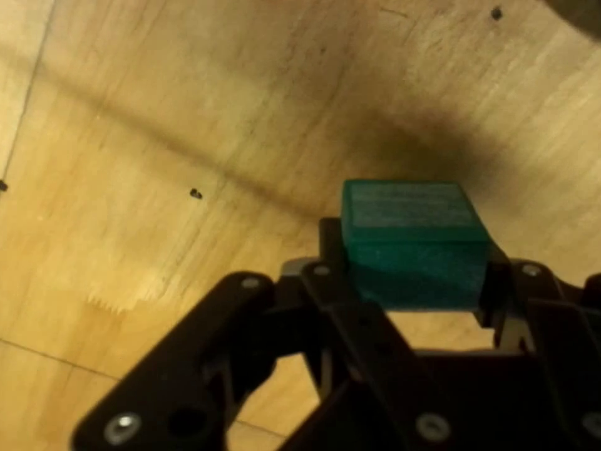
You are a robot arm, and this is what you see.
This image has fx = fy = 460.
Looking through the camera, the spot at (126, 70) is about 0.192 metres away.
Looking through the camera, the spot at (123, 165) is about 0.213 metres away.
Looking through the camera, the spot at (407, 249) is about 0.136 metres away.
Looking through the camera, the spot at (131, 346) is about 0.274 metres away.
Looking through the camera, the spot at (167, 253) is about 0.238 metres away.
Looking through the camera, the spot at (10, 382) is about 0.293 metres away.
